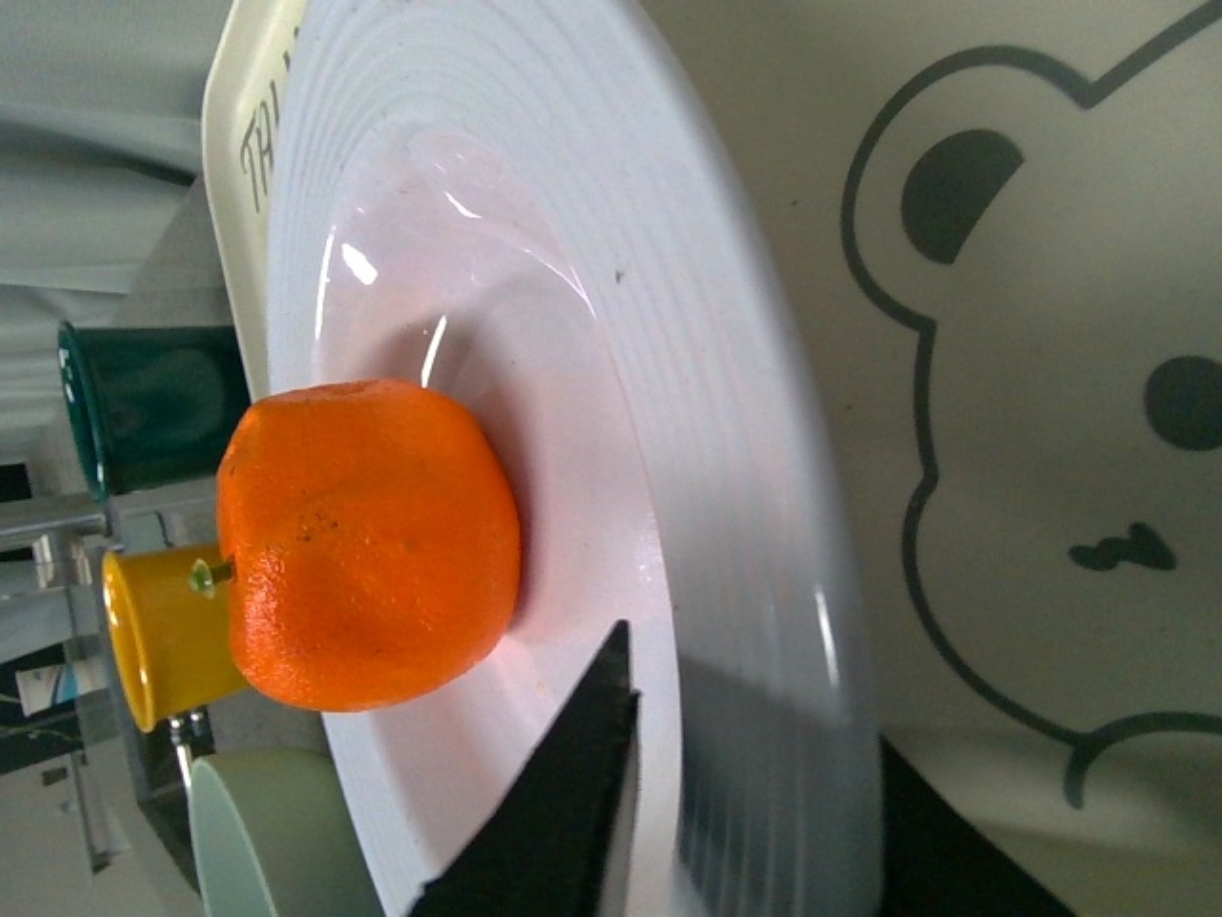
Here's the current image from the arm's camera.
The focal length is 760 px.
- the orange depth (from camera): 146 mm
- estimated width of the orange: 57 mm
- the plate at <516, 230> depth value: 140 mm
